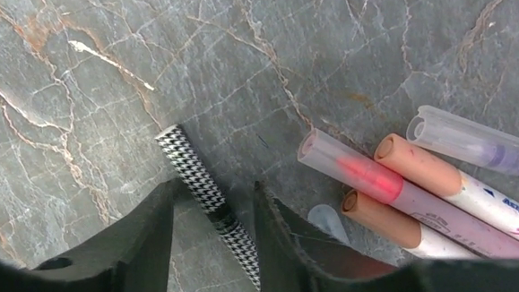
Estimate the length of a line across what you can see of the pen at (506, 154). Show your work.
Physical size ~ 1.4 cm
Edges: (501, 172), (512, 136)
Size in pixels = sqrt((512 - 501)**2 + (172 - 136)**2) = 38 px
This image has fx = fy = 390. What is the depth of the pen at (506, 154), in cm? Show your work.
Distance from the camera = focal length * physical size / size in pixels = 390 * 1.4 / 38 = 14.4 cm
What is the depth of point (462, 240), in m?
0.149
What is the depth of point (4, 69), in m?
0.140
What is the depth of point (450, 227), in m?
0.146
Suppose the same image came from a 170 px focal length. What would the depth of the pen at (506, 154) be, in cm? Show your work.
Distance from the camera = focal length * physical size / size in pixels = 170 * 1.4 / 38 = 6.3 cm
